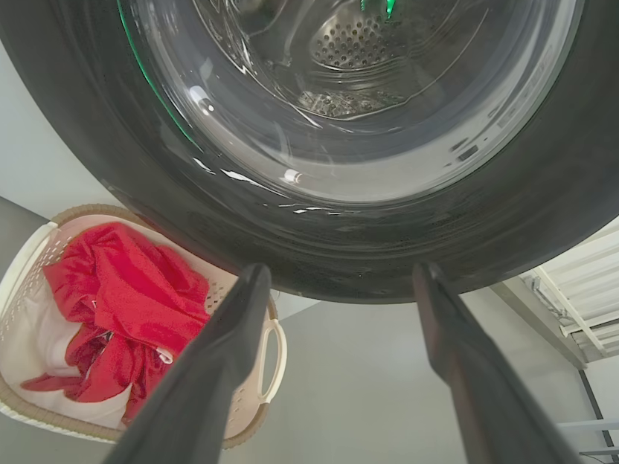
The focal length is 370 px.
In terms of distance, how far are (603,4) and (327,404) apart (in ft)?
2.310

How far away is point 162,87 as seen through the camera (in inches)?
11.77

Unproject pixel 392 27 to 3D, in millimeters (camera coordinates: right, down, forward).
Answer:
(69, -171, 284)

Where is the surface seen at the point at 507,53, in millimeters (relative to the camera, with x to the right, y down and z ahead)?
(157, -142, 263)

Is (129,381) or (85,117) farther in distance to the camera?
(129,381)

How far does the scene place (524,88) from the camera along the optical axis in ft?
0.860

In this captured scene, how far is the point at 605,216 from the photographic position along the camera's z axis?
24.6 centimetres

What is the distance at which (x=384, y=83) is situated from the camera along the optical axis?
0.316 m

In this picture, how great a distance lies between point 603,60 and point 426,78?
13.1 cm

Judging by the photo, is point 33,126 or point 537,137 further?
point 33,126

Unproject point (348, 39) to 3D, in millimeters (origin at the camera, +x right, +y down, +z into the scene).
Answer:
(34, -168, 300)

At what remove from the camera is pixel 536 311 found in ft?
5.592

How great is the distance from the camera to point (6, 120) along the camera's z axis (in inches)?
14.37

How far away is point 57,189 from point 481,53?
47.3 centimetres

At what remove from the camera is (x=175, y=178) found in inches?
12.96

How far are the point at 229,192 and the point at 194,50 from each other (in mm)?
125

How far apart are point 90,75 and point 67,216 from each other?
17.3cm

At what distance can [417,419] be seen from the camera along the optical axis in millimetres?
866

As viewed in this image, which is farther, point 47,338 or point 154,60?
point 47,338

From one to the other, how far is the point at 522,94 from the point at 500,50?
39 millimetres

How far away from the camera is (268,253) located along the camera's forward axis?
1.123 feet
